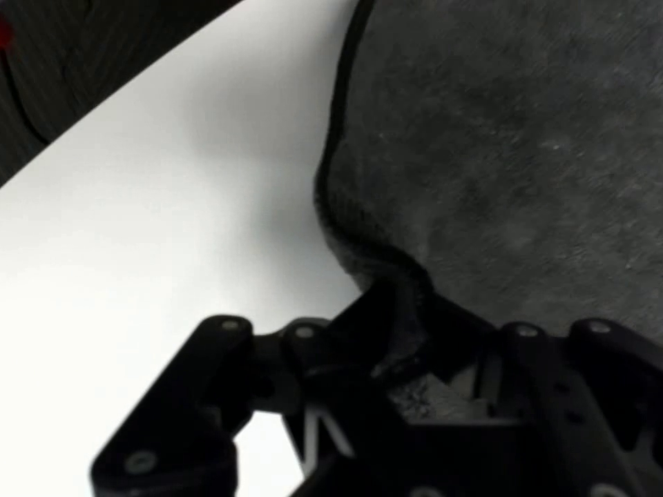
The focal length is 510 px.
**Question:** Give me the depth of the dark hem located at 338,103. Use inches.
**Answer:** About 8.7 inches from the camera.

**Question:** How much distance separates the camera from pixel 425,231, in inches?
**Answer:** Its depth is about 8.8 inches.

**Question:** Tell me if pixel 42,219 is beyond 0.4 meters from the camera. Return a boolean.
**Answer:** False

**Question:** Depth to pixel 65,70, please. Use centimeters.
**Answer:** It's about 98.6 centimeters away.

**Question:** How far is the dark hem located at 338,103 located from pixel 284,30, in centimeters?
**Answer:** Close to 4.4 centimeters.

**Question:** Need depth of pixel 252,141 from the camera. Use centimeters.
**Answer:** It's roughly 23.2 centimeters from the lens.

